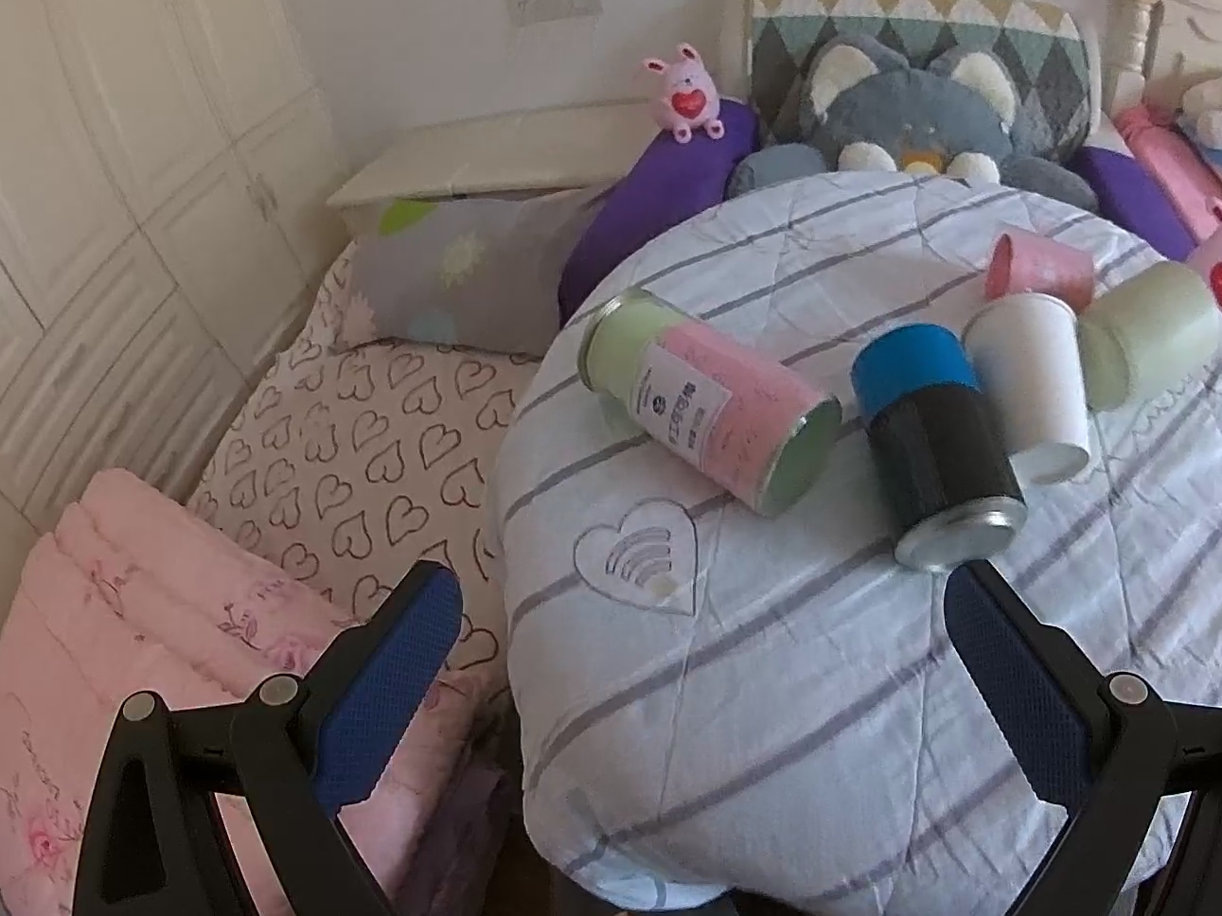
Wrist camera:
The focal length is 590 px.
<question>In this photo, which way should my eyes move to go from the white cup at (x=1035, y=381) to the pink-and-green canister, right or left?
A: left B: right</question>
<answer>A</answer>
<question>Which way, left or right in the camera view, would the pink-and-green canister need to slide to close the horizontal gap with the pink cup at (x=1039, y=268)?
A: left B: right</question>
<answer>B</answer>
